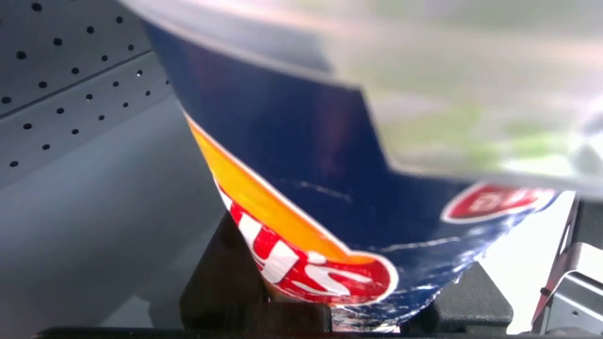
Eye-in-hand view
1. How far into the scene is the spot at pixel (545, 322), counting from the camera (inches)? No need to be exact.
15
